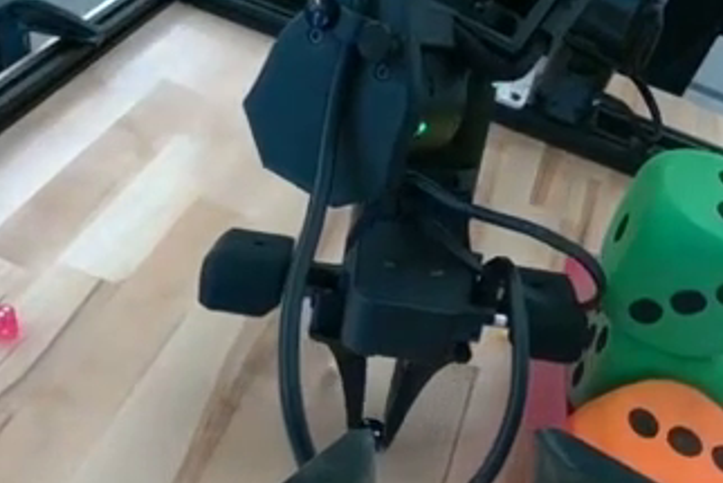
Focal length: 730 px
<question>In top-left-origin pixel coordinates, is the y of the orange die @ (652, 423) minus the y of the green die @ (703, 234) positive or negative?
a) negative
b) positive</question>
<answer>b)</answer>
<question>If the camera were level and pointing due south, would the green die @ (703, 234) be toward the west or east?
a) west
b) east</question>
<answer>a)</answer>
